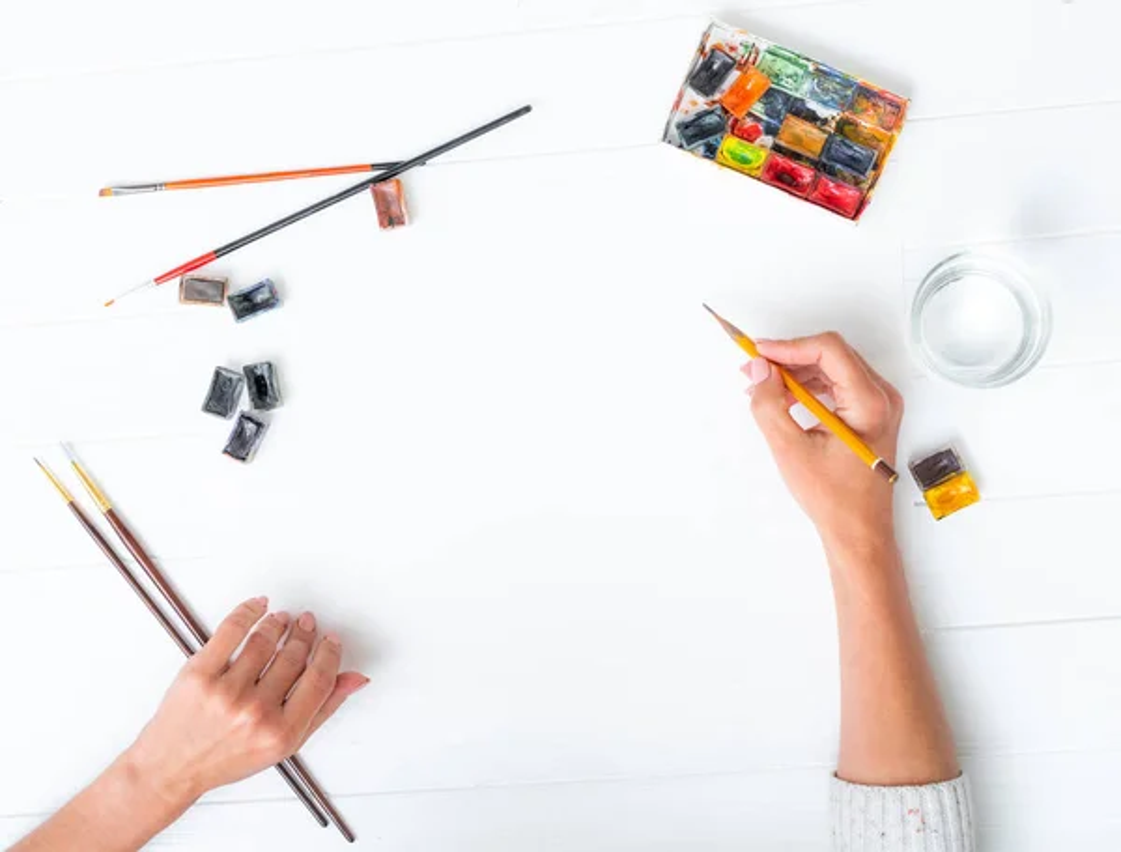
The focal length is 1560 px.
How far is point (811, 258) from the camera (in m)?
0.910
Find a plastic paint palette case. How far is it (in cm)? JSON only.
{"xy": [785, 120], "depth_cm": 89.7}
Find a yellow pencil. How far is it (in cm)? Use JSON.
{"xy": [813, 406], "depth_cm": 86.6}
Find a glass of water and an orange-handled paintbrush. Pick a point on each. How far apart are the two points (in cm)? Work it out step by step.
Glass of water: at (979, 320), depth ~ 89.4 cm
Orange-handled paintbrush: at (243, 178), depth ~ 91.3 cm
Offset in the image plane ~ 43.3 cm
Depth offset = 91.3 - 89.4 = 1.9 cm
Distance = sqrt(offset in the image plane**2 + depth offset**2) = sqrt(43.3**2 + 1.9**2) = 43.3 cm
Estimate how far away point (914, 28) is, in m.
0.902
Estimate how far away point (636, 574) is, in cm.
92.0
